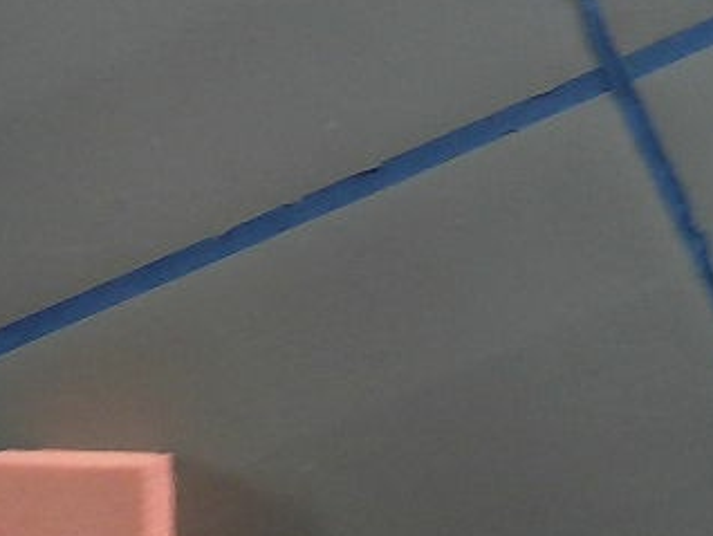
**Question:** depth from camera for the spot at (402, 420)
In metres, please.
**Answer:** Depth: 0.398 metres.

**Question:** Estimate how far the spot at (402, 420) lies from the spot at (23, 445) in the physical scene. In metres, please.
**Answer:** 0.146 metres or so.

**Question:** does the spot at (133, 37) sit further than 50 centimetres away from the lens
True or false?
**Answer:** False

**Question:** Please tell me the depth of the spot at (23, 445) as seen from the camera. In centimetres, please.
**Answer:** About 38.8 centimetres.

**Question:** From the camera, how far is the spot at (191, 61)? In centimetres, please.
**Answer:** It's about 40.7 centimetres away.

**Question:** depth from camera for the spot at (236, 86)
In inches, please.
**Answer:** Its depth is about 16.0 inches.

